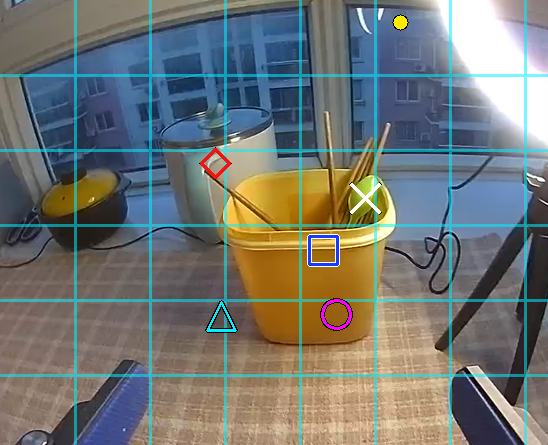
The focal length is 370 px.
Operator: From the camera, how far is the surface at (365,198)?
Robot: 33.2 cm
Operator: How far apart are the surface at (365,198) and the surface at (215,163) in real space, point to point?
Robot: 21.8 cm
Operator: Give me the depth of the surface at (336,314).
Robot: 32.5 cm
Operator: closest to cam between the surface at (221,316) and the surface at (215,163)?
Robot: the surface at (221,316)
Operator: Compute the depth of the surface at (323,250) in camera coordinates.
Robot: 27.9 cm
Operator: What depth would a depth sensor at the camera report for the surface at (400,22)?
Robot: 55.2 cm
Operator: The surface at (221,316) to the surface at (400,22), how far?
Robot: 55.0 cm
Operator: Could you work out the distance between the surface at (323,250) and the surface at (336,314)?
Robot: 7.9 cm
